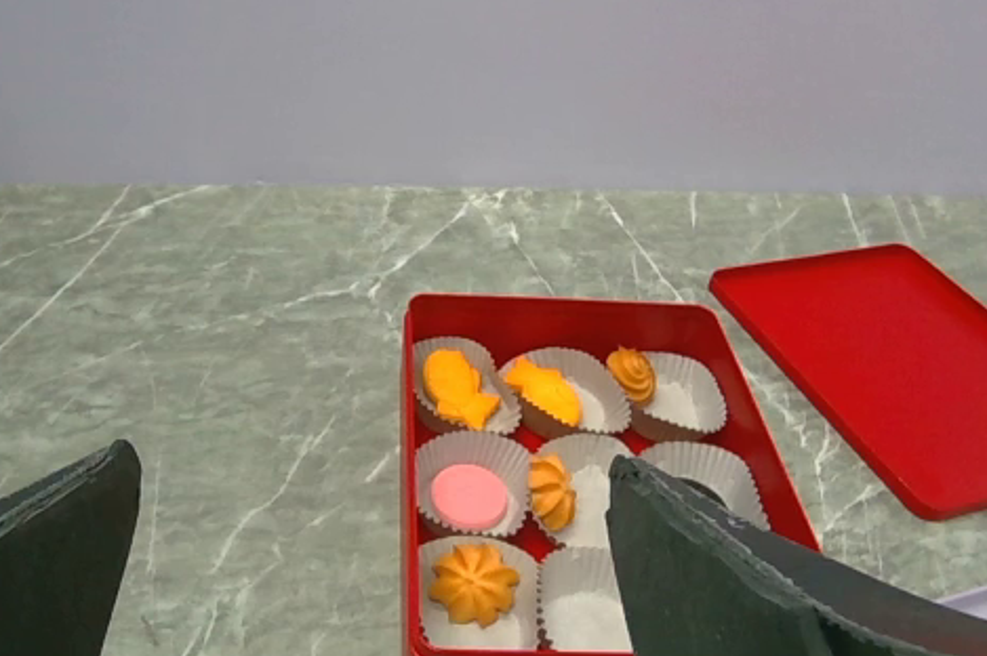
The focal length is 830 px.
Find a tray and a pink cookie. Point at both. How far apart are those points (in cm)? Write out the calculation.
Tray: pixel (950, 404), depth ~ 56.2 cm
Pink cookie: pixel (470, 495), depth ~ 47.5 cm
Gap across the image ~ 34.2 cm
Depth gap = 56.2 - 47.5 = 8.7 cm
Distance = sqrt(gap across the image**2 + depth gap**2) = sqrt(34.2**2 + 8.7**2) = 35.3 cm
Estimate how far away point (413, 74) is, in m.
0.676
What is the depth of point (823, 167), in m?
0.757
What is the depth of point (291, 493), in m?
0.480
